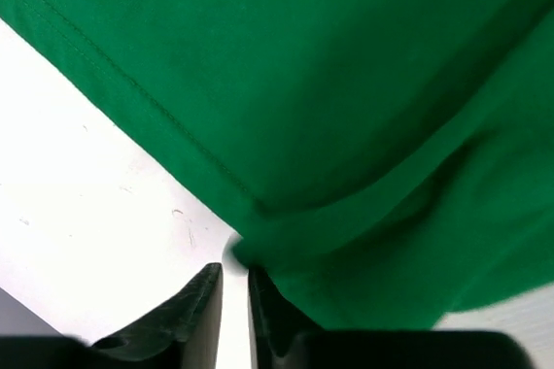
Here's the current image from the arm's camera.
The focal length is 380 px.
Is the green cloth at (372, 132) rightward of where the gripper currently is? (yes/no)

Yes

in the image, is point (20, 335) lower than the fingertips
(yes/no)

Yes

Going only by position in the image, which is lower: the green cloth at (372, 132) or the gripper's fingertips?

The gripper's fingertips

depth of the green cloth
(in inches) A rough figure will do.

5 inches

